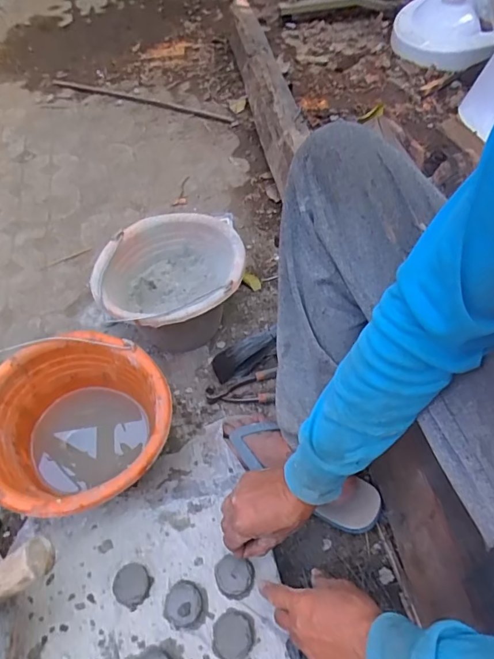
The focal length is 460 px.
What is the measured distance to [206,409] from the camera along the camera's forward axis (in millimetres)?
776

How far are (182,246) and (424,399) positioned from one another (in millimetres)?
575

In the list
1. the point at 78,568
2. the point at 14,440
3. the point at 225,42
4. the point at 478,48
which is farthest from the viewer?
the point at 225,42

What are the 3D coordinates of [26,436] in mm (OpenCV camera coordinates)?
(-321, 156, 666)

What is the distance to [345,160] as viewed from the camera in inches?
18.18

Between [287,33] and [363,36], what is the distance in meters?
0.253

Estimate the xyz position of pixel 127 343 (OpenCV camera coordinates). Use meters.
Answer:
(-0.171, 0.020, 0.652)

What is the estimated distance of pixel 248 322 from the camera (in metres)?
0.893

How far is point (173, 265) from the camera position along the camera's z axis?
89.7 cm

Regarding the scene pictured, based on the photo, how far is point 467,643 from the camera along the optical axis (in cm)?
34.6

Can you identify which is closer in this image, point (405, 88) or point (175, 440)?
point (175, 440)

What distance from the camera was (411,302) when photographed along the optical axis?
0.396 metres

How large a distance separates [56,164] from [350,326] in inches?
42.07

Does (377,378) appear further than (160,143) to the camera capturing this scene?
No

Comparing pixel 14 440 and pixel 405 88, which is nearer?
pixel 14 440

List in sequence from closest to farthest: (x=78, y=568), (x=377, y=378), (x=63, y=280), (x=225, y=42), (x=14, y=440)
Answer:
(x=377, y=378)
(x=78, y=568)
(x=14, y=440)
(x=63, y=280)
(x=225, y=42)

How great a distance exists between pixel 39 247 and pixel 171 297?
365 mm

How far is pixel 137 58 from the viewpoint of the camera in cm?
156.6

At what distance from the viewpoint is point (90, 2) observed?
187.8 cm

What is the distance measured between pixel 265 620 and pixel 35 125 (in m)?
1.402

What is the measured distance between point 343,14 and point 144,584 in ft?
5.919

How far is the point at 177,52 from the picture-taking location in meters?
1.575

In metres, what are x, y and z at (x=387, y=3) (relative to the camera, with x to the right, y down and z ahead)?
(0.496, -1.151, 1.614)
